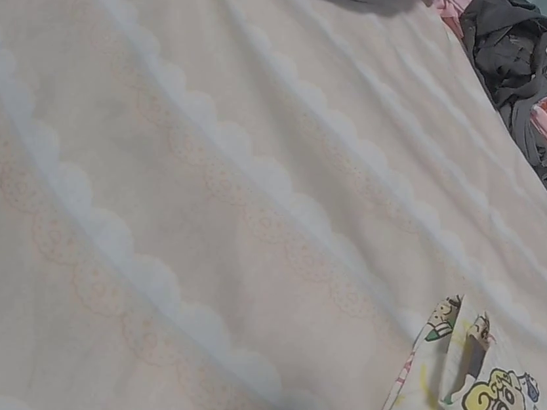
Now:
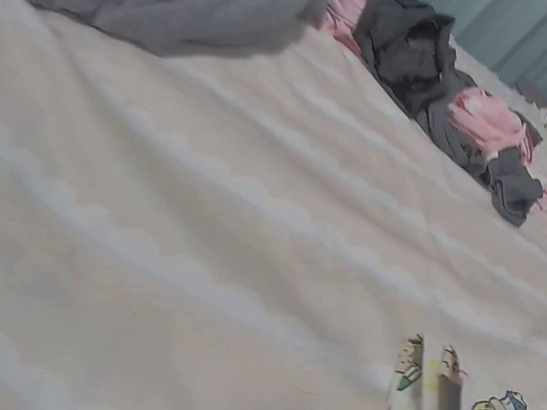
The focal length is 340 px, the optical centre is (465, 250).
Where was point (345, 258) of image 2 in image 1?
[410, 209]
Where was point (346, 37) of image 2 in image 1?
[452, 19]
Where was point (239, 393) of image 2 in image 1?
[283, 291]
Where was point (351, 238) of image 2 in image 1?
[419, 194]
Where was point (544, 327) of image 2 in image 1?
out of view
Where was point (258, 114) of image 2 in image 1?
[362, 64]
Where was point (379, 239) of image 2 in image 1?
[443, 203]
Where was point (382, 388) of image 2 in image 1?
[411, 333]
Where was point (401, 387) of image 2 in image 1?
[429, 338]
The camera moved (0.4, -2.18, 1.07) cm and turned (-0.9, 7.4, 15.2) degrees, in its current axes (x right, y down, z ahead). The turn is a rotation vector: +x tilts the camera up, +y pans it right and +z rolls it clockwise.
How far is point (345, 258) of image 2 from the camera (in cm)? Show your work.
Same point in image 1: (410, 209)
Lens distortion: small
Corrected for the turn = (410, 209) rotated by (0.9, -7.4, -15.2) degrees = (354, 225)
Parallax in y = 225 - 258 = -33 px
Pixels from centre = 225 - 250 = -25 px
Depth = (focal length · move down - pixels from centre · move ahead) / parallax = (340 · (-2.18) - (-25) · 1.07) / (-33) = (-741.2 - (-26.75)) / (-33) = -714.45 / (-33) = 21.7 cm
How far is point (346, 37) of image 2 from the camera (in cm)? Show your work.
Same point in image 1: (452, 19)
Lens distortion: too large to triangulate
Estimated depth ≈ 39.9 cm
